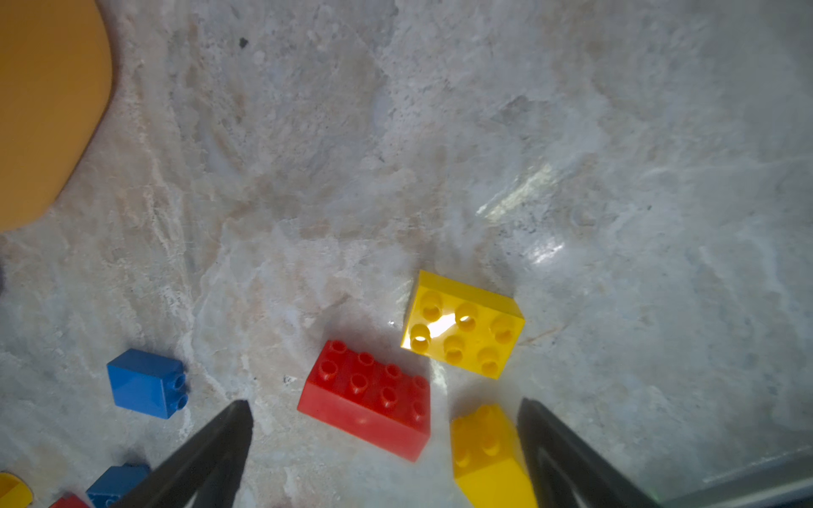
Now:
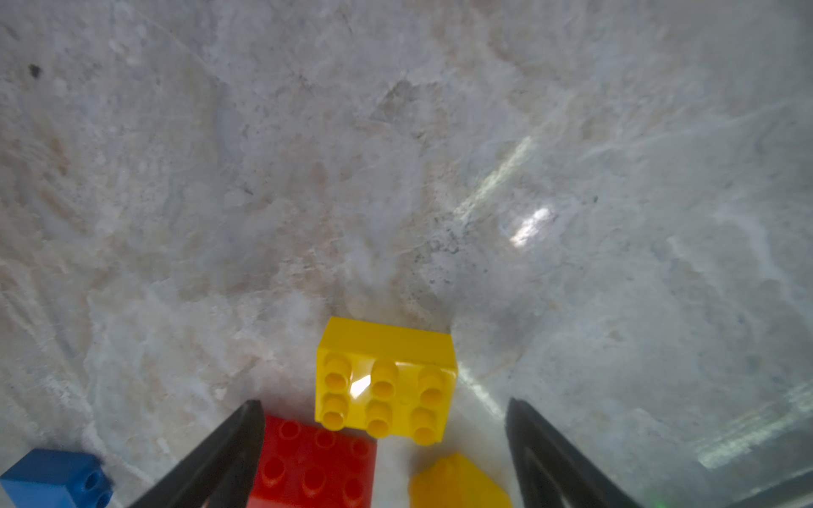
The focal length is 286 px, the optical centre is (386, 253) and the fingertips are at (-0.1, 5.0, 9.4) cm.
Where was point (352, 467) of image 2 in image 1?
[416, 394]
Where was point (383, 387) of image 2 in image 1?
[463, 325]
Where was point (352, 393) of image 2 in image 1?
[432, 330]
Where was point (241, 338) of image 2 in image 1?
[340, 277]
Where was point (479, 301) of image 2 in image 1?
[542, 275]
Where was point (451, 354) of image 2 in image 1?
[518, 310]
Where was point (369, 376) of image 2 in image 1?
[454, 314]
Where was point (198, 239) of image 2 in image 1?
[329, 190]
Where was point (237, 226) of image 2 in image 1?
[364, 185]
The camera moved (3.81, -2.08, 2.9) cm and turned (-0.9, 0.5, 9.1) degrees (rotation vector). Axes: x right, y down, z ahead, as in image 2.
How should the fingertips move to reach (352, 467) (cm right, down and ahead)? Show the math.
In image 1: (416, 394)
Lens distortion: small
Without the rotation = (416, 394) rotated by (0.9, -0.5, -9.1) degrees = (435, 382)
Disparity in y = 382 - 467 = -85 px
Pixels from centre = 382 - 253 = 129 px
Depth = (focal length × move down - pixels from centre × move ahead) / disparity = (286 × (-2.08) - 129 × 2.9) / (-85) = (-594.88 - 374.1) / (-85) = -968.98 / (-85) = 11.4 cm
Right of the camera ≈ -1.3 cm
Down from the camera ≈ 8.0 cm
Offset = (right, down, depth) - fingertips = (-1.3, 8.0, 11.4) - (-0.1, 5.0, 9.4) = (-1.2, 3.0, 2.0) cm
Between the fingers? no
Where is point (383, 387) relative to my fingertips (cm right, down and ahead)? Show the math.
In image 1: (463, 325)
Lens distortion: small
Without the rotation = (463, 325) rotated by (0.9, -0.5, -9.1) degrees = (470, 307)
Disparity in x = 470 - 383 = 87 px
Pixels from centre = 470 - 386 = 84 px
Depth = (focal length × move right - pixels from centre × move ahead) / disparity = (286 × 3.81 - 84 × 2.9) / 87 = (1089.66 - 243.6) / 87 = 846.06 / 87 = 9.7 cm
Right of the camera ≈ -0.1 cm
Down from the camera ≈ 4.3 cm
Offset = (right, down, depth) - fingertips = (-0.1, 4.3, 9.7) - (-0.1, 5.0, 9.4) = (0.0, -0.7, 0.3) cm
Between the fingers? maybe
